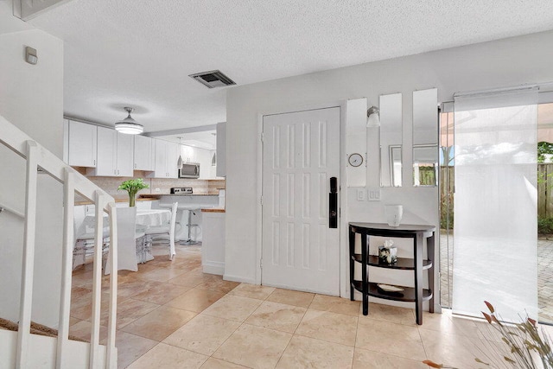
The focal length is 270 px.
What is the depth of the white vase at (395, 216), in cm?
238.9
